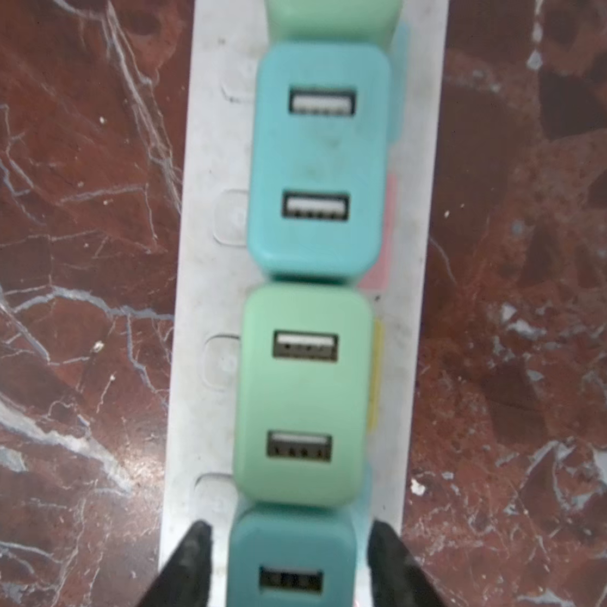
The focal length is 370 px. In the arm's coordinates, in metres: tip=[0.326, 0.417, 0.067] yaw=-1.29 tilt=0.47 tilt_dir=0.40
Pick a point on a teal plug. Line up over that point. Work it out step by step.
Teal plug: at (290, 582)
Going straight down, the gripper lands at: (280, 539)
Error right in the picture ~ 0.003 m
Error up in the picture ~ 0.004 m
Picture right, in the arm's axes = (cos(yaw), sin(yaw)) = (cos(-1.29), sin(-1.29)) = (0.277, -0.961)
Picture up, in the arm's axes = (-sin(yaw), cos(yaw)) = (0.961, 0.277)
Move = error right * picture right + error up * picture up = 0.003 * (0.277, -0.961) + 0.004 * (0.961, 0.277) = (0.005, -0.002) m
Goal = tip + move = (0.326, 0.417) + (0.005, -0.002) = (0.331, 0.415) m
Distance to move = sqrt(0.005**2 + (-0.002)**2) = 0.005 m
Lined up already (within 0.02 m)? 0.005 < 0.02, so yes
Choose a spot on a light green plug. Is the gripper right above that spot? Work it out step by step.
Light green plug: at (304, 395)
Going straight down, the gripper lands at: (280, 539)
Error right in the picture ~ 0.006 m
Error up in the picture ~ 0.039 m
Picture right, in the arm's axes = (cos(yaw), sin(yaw)) = (cos(-1.29), sin(-1.29)) = (0.277, -0.961)
Picture up, in the arm's axes = (-sin(yaw), cos(yaw)) = (0.961, 0.277)
Move = error right * picture right + error up * picture up = 0.006 * (0.277, -0.961) + 0.039 * (0.961, 0.277) = (0.039, 0.005) m
Goal = tip + move = (0.326, 0.417) + (0.039, 0.005) = (0.365, 0.422) m
Distance to move = sqrt(0.039**2 + 0.005**2) = 0.039 m
Lined up (within 0.02 m)? 0.039 >= 0.02, so no
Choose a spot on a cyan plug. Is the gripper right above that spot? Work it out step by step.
Cyan plug: at (320, 159)
Going straight down, the gripper lands at: (280, 539)
Error right in the picture ~ 0.009 m
Error up in the picture ~ 0.080 m
Picture right, in the arm's axes = (cos(yaw), sin(yaw)) = (cos(-1.29), sin(-1.29)) = (0.277, -0.961)
Picture up, in the arm's axes = (-sin(yaw), cos(yaw)) = (0.961, 0.277)
Move = error right * picture right + error up * picture up = 0.009 * (0.277, -0.961) + 0.080 * (0.961, 0.277) = (0.079, 0.014) m
Goal = tip + move = (0.326, 0.417) + (0.079, 0.014) = (0.405, 0.431) m
Distance to move = sqrt(0.079**2 + 0.014**2) = 0.080 m
Lined up (within 0.02 m)? 0.080 >= 0.02, so no
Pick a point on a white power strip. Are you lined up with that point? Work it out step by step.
White power strip: at (414, 340)
Going straight down, the gripper lands at: (280, 539)
Error right in the picture ~ 0.041 m
Error up in the picture ~ 0.047 m
Picture right, in the arm's axes = (cos(yaw), sin(yaw)) = (cos(-1.29), sin(-1.29)) = (0.277, -0.961)
Picture up, in the arm's axes = (-sin(yaw), cos(yaw)) = (0.961, 0.277)
Move = error right * picture right + error up * picture up = 0.041 * (0.277, -0.961) + 0.047 * (0.961, 0.277) = (0.057, -0.026) m
Goal = tip + move = (0.326, 0.417) + (0.057, -0.026) = (0.383, 0.391) m
Distance to move = sqrt(0.057**2 + (-0.026)**2) = 0.063 m
Lined up (within 0.02 m)? 0.063 >= 0.02, so no
